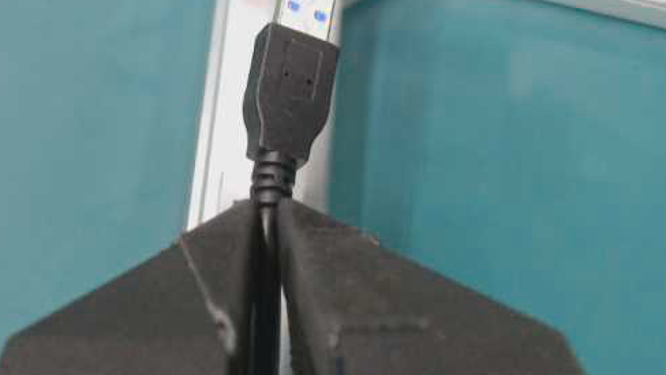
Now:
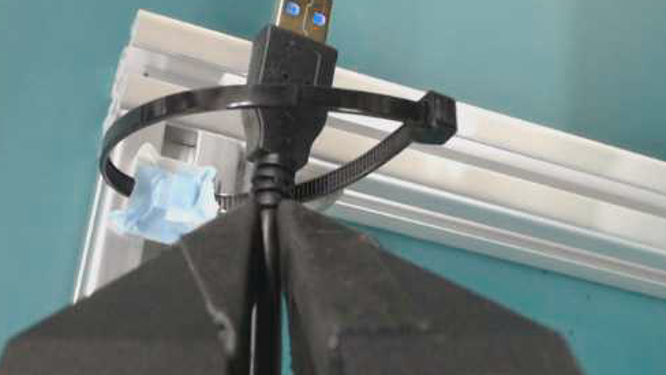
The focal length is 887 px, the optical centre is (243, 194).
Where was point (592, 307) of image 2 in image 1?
[647, 46]
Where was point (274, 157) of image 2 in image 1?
moved
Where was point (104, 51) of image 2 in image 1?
out of view
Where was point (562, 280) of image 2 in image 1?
[619, 24]
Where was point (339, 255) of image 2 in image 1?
on the gripper
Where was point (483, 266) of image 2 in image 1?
[549, 12]
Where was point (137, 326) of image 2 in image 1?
on the gripper
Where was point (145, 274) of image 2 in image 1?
on the gripper
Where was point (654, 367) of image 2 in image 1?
out of view
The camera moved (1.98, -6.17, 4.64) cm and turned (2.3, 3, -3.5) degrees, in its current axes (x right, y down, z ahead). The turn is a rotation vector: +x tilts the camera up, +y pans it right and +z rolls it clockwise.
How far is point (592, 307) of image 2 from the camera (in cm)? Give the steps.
Match in image 1: (647, 46)
Lens distortion: small
Without the rotation = (647, 46) rotated by (-2.3, -3, 3.5) degrees = (597, 108)
Shift in y = 108 - 307 = -199 px
Pixels from centre = 108 - 194 = -86 px
Depth = (focal length · move down - pixels from centre · move ahead) / shift = (887 · (-6.17) - (-86) · 4.64) / (-199) = (-5472.79 - (-399.04)) / (-199) = -5073.75 / (-199) = 25.5 cm
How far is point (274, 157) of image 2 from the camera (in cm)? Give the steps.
Match in image 1: it moved, so can't triangulate
Depth by eye ≈ 16.0 cm
